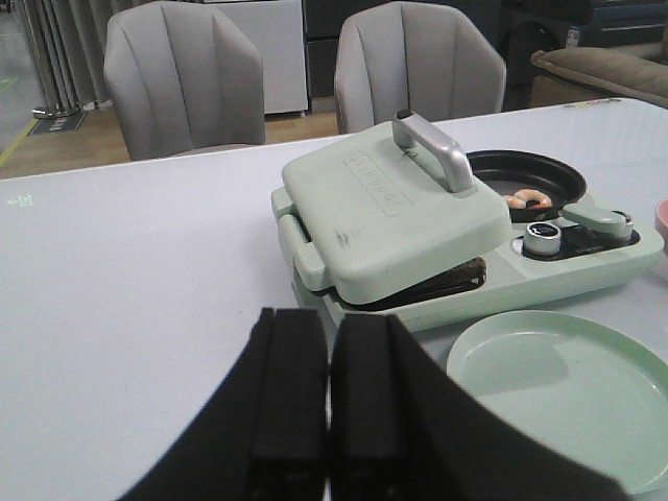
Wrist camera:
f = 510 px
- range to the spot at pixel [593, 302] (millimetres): 525
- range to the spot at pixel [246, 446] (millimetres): 69
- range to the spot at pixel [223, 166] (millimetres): 872
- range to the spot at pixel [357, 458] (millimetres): 75
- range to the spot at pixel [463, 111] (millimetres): 1457
